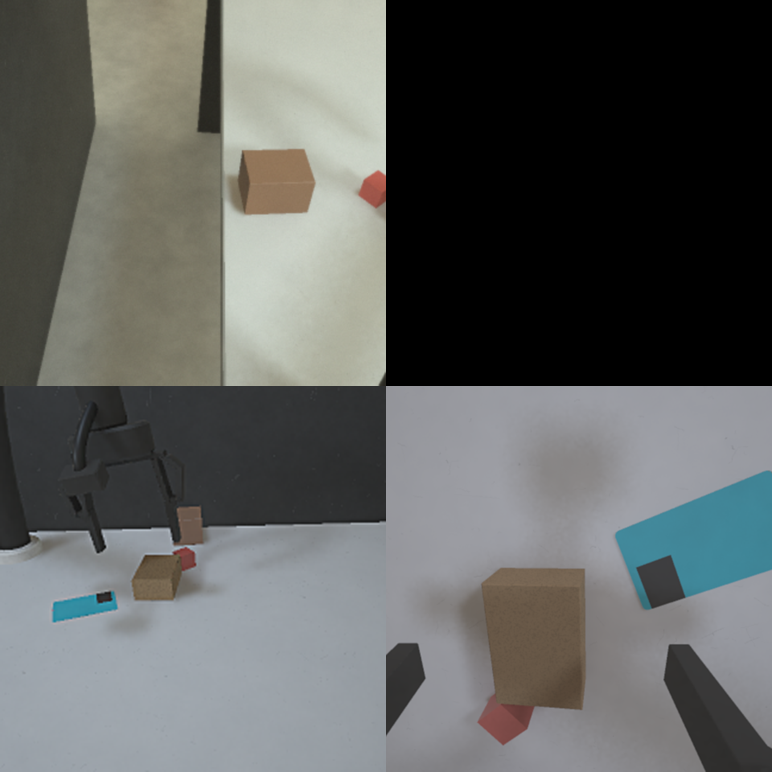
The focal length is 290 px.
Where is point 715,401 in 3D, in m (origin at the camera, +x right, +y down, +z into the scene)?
(0.067, -0.088, 0.146)

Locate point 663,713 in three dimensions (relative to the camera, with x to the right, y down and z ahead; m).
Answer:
(0.060, 0.096, 0.208)

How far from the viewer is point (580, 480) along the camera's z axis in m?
0.16

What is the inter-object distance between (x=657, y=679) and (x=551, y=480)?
0.485 ft

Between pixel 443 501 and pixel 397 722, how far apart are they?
196 mm

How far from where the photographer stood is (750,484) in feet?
0.51

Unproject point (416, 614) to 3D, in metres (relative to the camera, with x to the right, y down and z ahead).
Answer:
(-0.117, 0.026, 0.201)

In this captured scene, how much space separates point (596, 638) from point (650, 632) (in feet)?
0.12

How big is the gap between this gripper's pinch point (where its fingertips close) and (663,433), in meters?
0.13

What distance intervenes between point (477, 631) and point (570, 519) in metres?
0.10

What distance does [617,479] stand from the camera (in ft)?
0.53

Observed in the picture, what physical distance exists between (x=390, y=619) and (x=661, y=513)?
0.20 m

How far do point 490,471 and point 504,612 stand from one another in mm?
83

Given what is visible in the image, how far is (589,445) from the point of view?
0.16 m

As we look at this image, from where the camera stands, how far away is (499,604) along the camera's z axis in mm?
156

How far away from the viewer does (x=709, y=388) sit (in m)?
0.14

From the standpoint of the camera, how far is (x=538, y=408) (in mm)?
153

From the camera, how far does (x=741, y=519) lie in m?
0.16

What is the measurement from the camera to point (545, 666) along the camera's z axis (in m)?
0.17

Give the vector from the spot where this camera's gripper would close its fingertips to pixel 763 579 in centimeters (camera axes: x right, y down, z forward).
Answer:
(12.1, -3.3, 5.7)
